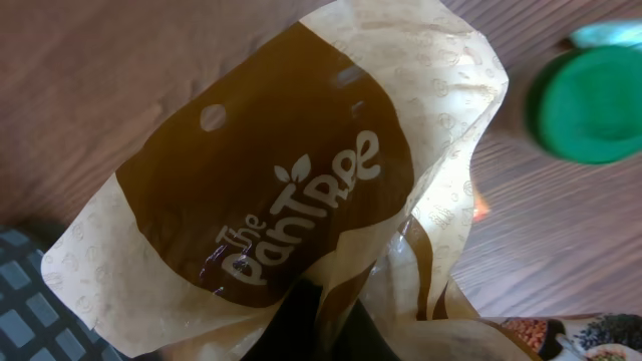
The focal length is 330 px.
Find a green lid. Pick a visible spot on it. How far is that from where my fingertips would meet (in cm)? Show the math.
Where the fingertips would meet: at (318, 297), depth: about 9.5 cm
Green lid: at (585, 93), depth: about 17.4 cm
Forward = object depth - fingertip depth = 17.4 - 9.5 = 7.9 cm
Right of the fingertips: about 14.3 cm
Down from the fingertips: about -8.1 cm
Distance = sqrt(forward^2 + right^2 + down^2) = sqrt(7.9^2 + 14.3^2 + (-8.1)^2) = 18.2 cm
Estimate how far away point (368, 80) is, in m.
0.09
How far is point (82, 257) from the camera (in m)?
0.09
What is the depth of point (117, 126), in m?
0.29
